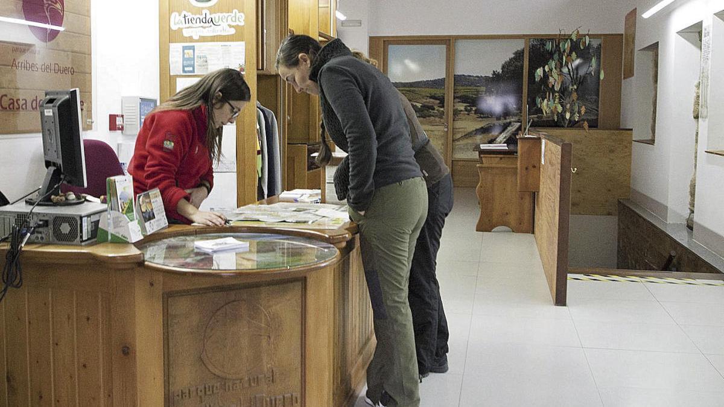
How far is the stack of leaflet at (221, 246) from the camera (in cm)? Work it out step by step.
Endpoints: (194, 247), (249, 243)
Real size ≈ 19.9 cm
Size in the image = √((249 − 194)² + (247 − 243)²) = 55 px
Focal length ≈ 760 px
Distance = focal length × real size / size in the image = 760 × 19.9 / 55 = 275.0 cm
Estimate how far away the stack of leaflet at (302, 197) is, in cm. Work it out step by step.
Endpoints: (278, 195), (321, 196)
Real size ≈ 23.3 cm
Size in the image = √((321 − 278)² + (196 − 195)²) = 43 px
Distance = focal length × real size / size in the image = 760 × 23.3 / 43 = 411.8 cm
